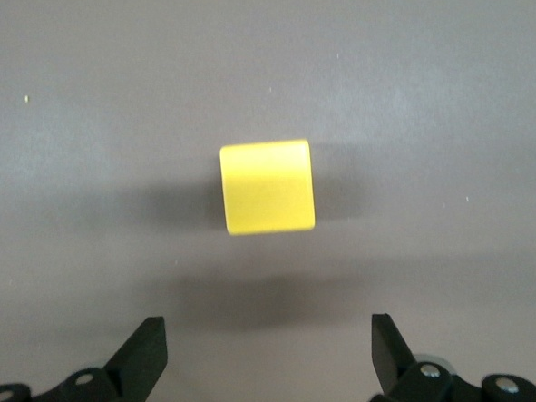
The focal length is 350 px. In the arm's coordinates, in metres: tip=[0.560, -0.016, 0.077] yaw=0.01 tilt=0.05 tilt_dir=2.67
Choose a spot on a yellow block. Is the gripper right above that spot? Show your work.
Yellow block: at (267, 176)
Where the gripper would land: (281, 271)
Offset right in the image ≈ -0.004 m
Offset up in the image ≈ 0.068 m
Image right, in the arm's axes = (cos(yaw), sin(yaw)) = (cos(0.01), sin(0.01)) = (1.000, 0.010)
Image up, in the arm's axes = (-sin(yaw), cos(yaw)) = (-0.010, 1.000)
Move = offset right * image right + offset up * image up = -0.004 * (1.000, 0.010) + 0.068 * (-0.010, 1.000) = (-0.005, 0.068) m
New position = tip + move = (0.560, -0.016) + (-0.005, 0.068) = (0.555, 0.052) m
Distance to move = sqrt((-0.005)^2 + 0.068^2) = 0.068 m
Lined up (within 0.02 m)? 0.068 >= 0.02, so no
